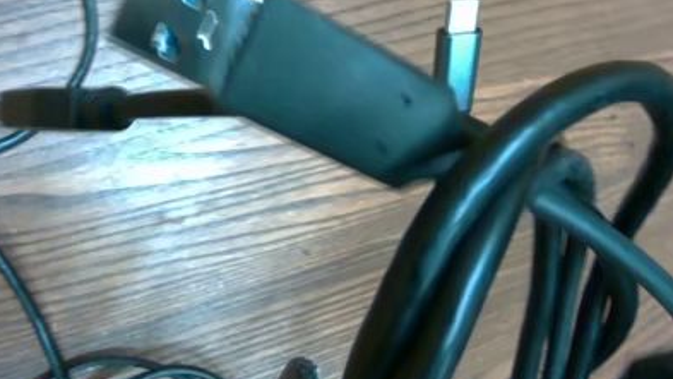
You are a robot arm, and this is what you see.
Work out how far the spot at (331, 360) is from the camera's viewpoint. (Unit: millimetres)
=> ~285 mm.
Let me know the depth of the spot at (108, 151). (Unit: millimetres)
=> ~248 mm.
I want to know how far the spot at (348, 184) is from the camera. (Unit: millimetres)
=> ~296 mm.
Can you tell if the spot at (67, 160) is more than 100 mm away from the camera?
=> Yes.
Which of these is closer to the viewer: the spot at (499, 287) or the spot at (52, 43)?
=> The spot at (52, 43).
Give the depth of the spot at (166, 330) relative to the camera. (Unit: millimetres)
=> ~253 mm.
